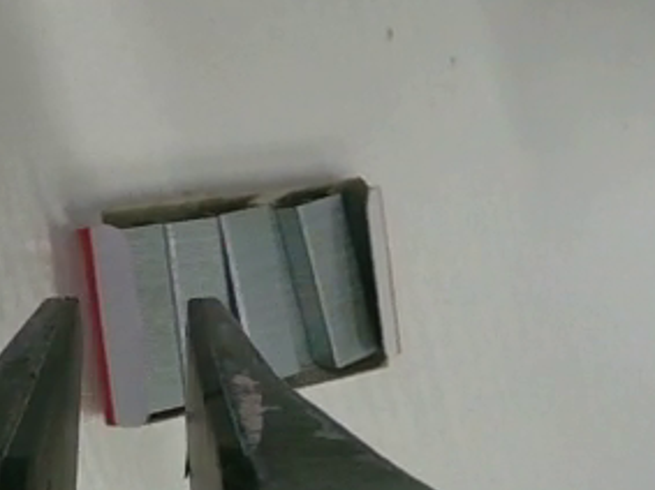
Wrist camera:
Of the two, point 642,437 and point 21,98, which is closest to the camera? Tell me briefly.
It looks like point 21,98 is nearer.
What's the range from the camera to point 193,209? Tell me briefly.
About 0.203 metres.
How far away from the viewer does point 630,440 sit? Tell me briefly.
I'd say 0.292 metres.
